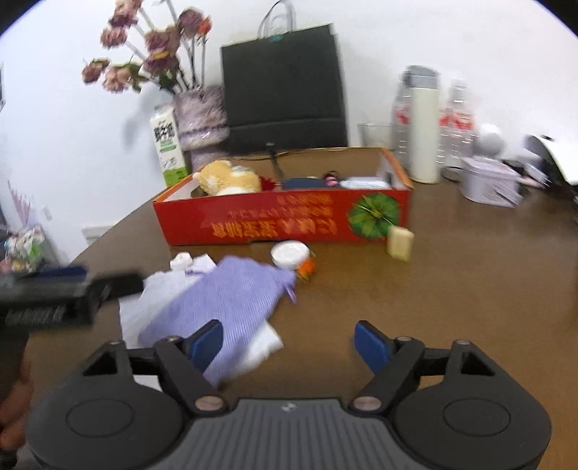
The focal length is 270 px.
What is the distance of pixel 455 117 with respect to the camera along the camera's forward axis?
0.435m

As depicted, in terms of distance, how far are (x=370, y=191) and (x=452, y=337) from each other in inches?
6.44

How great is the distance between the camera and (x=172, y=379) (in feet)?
0.206

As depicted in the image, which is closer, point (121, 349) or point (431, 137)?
point (121, 349)

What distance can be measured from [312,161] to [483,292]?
36.3cm

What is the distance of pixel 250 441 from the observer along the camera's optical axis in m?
0.043

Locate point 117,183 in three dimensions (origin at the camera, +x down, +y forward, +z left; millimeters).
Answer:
(-277, 812, 643)

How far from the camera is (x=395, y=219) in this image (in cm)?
27.6

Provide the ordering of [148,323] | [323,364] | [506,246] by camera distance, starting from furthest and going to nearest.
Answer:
[506,246] > [148,323] > [323,364]

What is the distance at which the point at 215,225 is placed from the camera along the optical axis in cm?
32.6

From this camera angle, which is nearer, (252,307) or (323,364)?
(323,364)

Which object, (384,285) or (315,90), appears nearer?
(384,285)

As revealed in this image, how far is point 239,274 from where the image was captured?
0.885 ft

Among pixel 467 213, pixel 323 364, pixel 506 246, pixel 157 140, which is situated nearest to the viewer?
pixel 323 364

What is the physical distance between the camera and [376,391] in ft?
0.198

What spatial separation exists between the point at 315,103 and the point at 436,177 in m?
0.273

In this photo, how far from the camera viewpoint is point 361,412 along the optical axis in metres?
0.053

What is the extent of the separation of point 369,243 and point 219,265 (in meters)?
0.171

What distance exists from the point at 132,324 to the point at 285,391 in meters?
0.170

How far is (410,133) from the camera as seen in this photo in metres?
0.425

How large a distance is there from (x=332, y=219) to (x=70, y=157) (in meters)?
1.175

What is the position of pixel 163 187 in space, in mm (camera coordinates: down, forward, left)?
(-229, 777, 414)

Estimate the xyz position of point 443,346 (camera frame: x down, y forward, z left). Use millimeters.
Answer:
(67, 174, -116)
